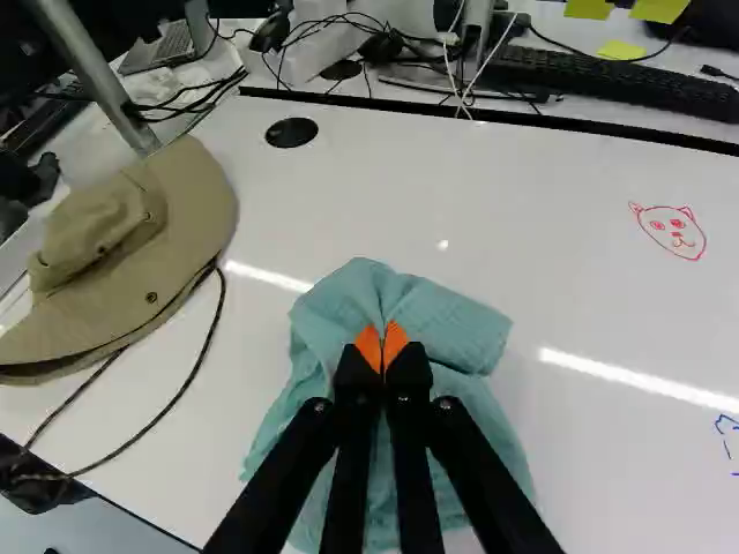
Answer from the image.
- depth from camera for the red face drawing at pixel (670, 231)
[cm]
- roughly 31.9 cm
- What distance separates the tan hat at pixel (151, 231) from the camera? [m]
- roughly 0.308 m
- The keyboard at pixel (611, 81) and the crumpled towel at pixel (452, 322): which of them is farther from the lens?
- the keyboard
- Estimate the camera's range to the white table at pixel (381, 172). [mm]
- roughly 392 mm
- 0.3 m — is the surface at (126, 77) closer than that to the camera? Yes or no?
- no
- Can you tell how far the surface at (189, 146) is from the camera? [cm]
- roughly 36.2 cm
